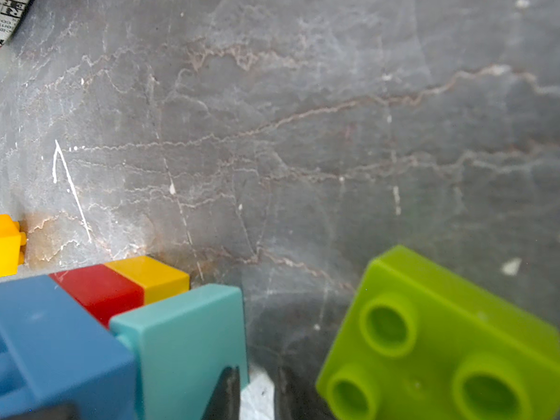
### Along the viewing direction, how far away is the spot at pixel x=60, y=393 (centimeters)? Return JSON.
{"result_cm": 6}

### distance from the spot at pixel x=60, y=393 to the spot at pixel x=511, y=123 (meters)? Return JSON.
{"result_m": 0.10}

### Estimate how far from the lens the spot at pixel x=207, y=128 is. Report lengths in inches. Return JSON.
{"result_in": 4}

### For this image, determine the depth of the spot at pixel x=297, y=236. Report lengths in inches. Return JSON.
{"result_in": 4}

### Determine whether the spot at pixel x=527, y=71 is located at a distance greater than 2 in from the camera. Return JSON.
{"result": true}

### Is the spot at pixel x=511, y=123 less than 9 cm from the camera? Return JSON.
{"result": true}

